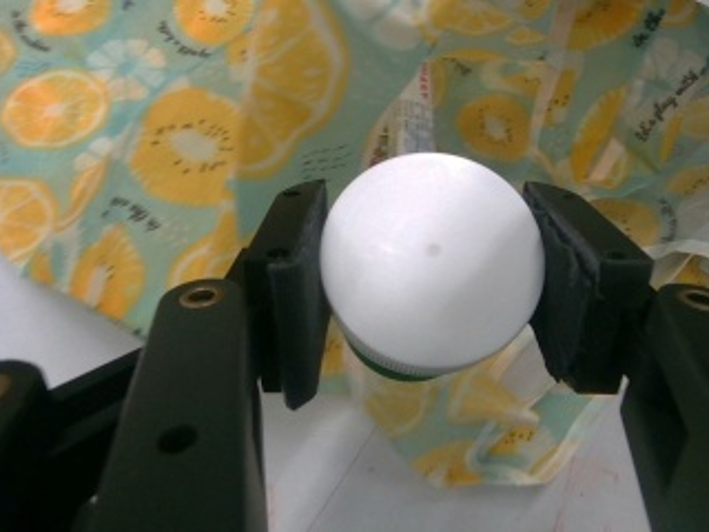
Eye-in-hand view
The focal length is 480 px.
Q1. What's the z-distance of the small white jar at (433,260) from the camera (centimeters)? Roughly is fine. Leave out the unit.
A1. 8

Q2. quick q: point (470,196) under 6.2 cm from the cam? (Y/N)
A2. N.

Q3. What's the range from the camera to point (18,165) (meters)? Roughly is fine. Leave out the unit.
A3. 0.25

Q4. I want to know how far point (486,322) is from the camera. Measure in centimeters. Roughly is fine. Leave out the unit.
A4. 8

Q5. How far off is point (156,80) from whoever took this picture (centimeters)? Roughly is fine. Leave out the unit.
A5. 28

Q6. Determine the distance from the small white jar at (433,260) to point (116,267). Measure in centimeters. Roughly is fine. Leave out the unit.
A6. 14

